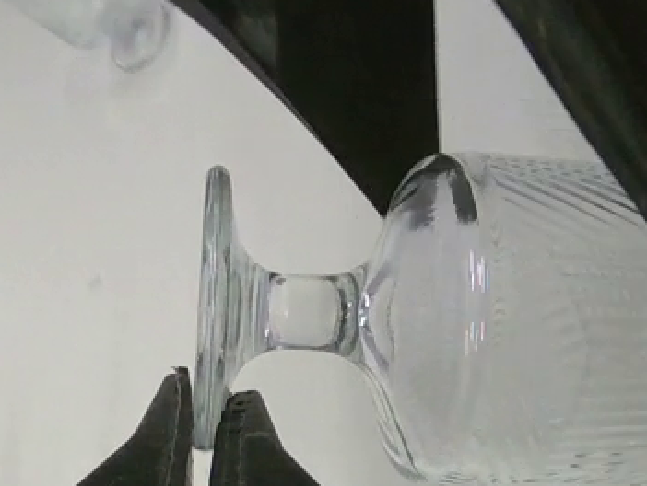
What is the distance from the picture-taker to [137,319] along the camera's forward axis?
18.32 inches

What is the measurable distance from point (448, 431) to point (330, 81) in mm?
89

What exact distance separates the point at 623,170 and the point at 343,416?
29.0cm

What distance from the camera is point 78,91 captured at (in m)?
0.576

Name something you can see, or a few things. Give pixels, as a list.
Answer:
- ribbed wine glass (588, 334)

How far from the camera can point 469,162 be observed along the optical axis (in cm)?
13.7

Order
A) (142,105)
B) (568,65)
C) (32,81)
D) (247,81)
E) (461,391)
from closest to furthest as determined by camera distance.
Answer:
(568,65) → (461,391) → (247,81) → (142,105) → (32,81)

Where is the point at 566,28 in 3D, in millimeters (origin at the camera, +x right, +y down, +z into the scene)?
(28, -24, 88)

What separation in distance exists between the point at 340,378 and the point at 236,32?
0.242 m

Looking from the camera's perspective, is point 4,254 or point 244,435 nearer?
point 244,435

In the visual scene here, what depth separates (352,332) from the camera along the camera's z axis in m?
0.145

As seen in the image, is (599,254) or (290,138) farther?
(290,138)

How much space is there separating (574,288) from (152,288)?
379 millimetres

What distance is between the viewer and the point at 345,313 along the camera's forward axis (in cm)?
14.5

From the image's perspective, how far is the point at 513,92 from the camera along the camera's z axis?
0.380m

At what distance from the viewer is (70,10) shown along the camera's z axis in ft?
1.586

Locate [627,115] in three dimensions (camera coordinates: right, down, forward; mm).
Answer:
(36, -15, 92)

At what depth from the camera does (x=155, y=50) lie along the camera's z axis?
0.539 meters
